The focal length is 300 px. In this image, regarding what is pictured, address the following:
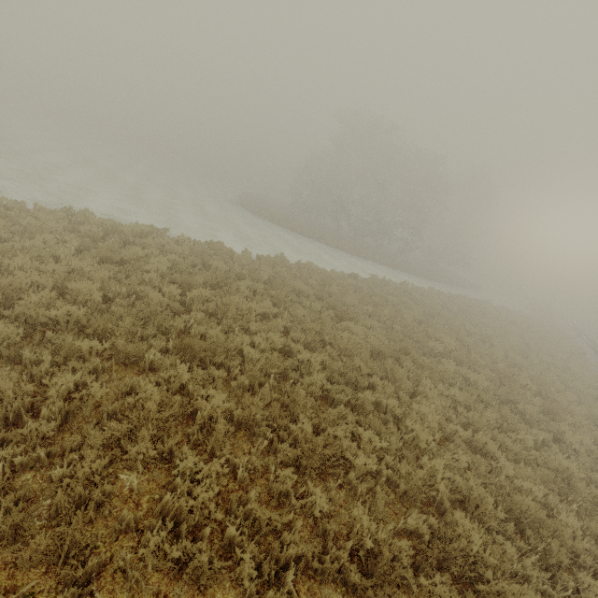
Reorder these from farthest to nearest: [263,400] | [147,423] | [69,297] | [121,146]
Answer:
[121,146] → [69,297] → [263,400] → [147,423]

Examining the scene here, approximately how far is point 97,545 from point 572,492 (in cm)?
904

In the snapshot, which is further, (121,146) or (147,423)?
(121,146)

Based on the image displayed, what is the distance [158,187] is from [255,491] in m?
29.4

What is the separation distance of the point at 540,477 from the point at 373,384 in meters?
4.01

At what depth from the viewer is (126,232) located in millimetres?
10961

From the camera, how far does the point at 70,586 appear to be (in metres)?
2.75

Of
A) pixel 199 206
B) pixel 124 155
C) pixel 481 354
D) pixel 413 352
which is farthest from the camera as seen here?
pixel 124 155

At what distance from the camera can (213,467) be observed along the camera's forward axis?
4.00 m

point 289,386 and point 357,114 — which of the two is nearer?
point 289,386

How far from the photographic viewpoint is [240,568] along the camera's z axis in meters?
3.21

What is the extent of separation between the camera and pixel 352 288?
16.8m

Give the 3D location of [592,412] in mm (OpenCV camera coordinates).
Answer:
(11464, 4429, 11664)

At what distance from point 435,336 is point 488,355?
2940 millimetres

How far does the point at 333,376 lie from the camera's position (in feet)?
24.3

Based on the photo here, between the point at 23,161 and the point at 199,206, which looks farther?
the point at 199,206

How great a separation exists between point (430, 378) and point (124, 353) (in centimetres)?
789

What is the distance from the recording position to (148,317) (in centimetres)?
705

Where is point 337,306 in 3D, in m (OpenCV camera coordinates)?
(1.56, 0.28, 12.02)

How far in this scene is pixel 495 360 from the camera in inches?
554

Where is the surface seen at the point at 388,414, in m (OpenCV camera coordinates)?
(2.11, 2.72, 7.06)
